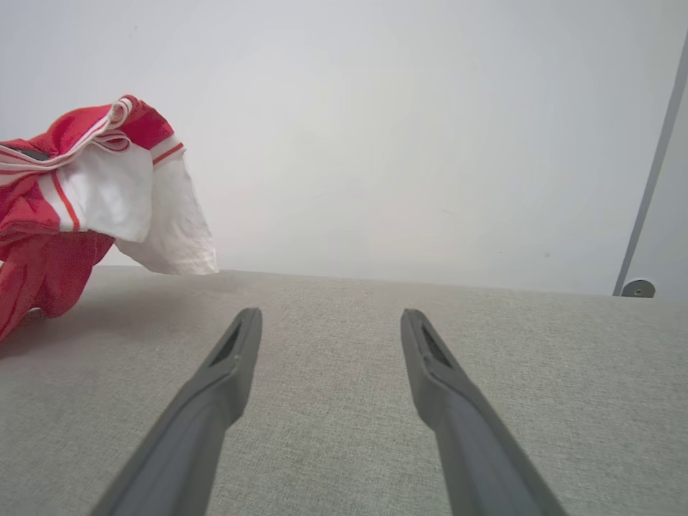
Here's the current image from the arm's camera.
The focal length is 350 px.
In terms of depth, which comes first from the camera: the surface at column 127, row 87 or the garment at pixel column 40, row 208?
The garment at pixel column 40, row 208 is nearer.
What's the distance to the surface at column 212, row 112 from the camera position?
Somewhere near 57.6 centimeters.
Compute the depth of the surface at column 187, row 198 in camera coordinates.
Somewhere near 33.1 centimeters.
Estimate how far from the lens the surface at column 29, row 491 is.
Roughly 19.3 centimeters.
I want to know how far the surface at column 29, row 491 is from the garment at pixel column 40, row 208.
About 18.7 centimeters.
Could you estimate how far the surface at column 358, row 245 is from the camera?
The surface at column 358, row 245 sits about 61.7 centimeters away.
